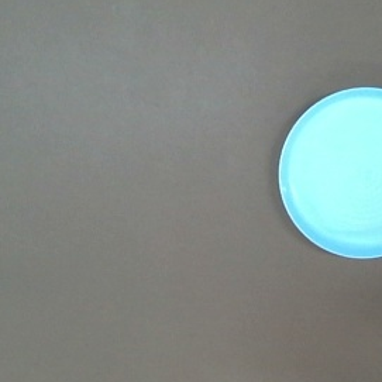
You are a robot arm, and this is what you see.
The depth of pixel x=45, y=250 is 688 mm.
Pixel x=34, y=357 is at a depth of 705 mm.
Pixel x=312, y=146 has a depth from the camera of 596 mm.
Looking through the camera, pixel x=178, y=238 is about 649 mm away.
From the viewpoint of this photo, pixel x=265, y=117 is 613 mm away.
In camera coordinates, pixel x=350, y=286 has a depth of 606 mm.
